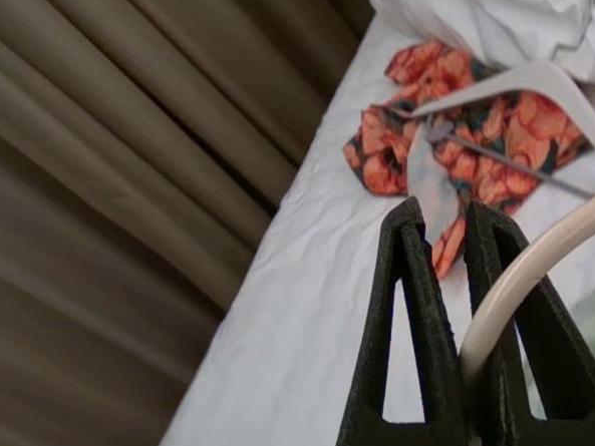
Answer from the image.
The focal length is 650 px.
**Question:** Out of the orange floral garment located at (481, 133) and the point at (139, 410), which is closer in?
**Answer:** orange floral garment located at (481, 133)

**Question:** What distance separates the point at (48, 28) from the camera? Give it in meters. Just the number.
**Answer:** 1.46

**Question:** From the camera, how far is the point at (439, 114)? Give it in meters. Just the number.
**Answer:** 0.93

**Question:** What's the distance from my viewpoint to the point at (254, 138)? Give it in meters. Just the number.
**Answer:** 1.74

**Question:** Is the distance from the camera to the point at (256, 186) greater than the distance to the point at (80, 12)? (yes/no)
**Answer:** Yes.

**Question:** I'm wondering how far the orange floral garment located at (481, 133) is from the point at (48, 28). Give it in meters. Just the number.
**Answer:** 1.01

